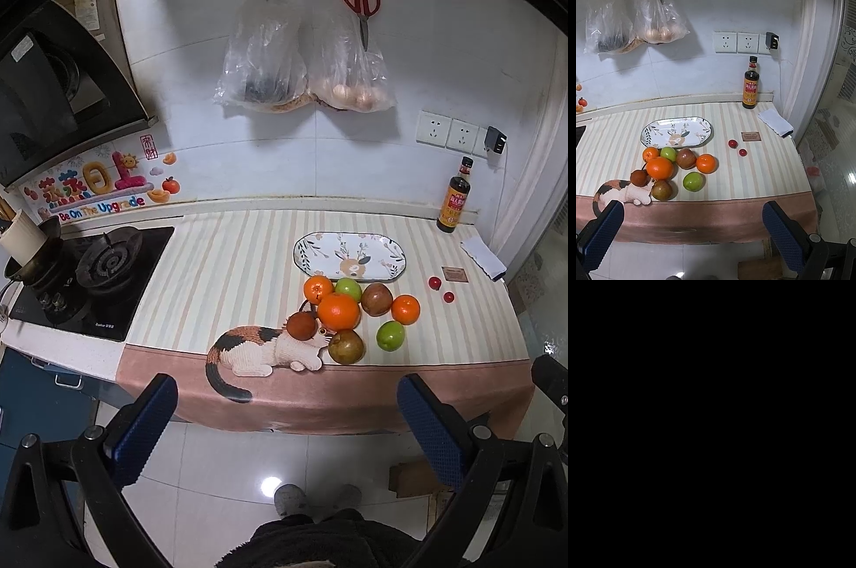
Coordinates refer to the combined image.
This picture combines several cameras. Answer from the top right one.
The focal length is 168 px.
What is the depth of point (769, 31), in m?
0.468
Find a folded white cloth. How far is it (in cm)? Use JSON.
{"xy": [775, 122], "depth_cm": 62.8}
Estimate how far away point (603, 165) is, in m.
0.601
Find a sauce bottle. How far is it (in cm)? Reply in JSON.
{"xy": [750, 86], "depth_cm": 61.8}
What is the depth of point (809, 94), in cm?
53.3
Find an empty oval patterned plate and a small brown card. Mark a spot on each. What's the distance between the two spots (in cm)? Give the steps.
Empty oval patterned plate: pixel (677, 132), depth ≈ 65.4 cm
Small brown card: pixel (751, 136), depth ≈ 61.3 cm
Offset in the image plane ≈ 28.7 cm
Depth offset = 65.4 − 61.3 = 4.1 cm
Straight-line distance = √(offset in the image plane² + depth offset²) = √(28.7² + 4.1²) = 29.0 cm
